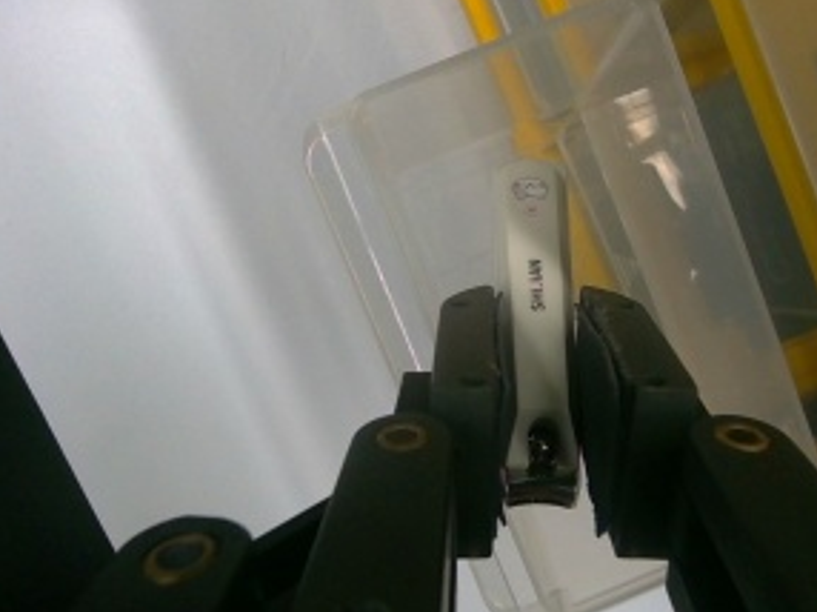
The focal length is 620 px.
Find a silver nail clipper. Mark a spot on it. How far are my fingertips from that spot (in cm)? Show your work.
Where the fingertips would meet: pixel (536, 362), depth ≈ 11.2 cm
Silver nail clipper: pixel (535, 338), depth ≈ 10.0 cm
Ahead = object depth - fingertip depth = 10.0 - 11.2 = -1.2 cm
Right of the fingertips ≈ -0.1 cm
Down from the fingertips ≈ -0.4 cm
Distance = √(ahead² + right² + down²) = √((-1.2)² + (-0.1)² + (-0.4)²) = 1.3 cm
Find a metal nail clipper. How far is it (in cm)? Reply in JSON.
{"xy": [535, 290], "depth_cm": 10.2}
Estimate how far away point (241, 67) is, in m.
0.31
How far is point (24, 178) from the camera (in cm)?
30.3
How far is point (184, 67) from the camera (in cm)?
30.7
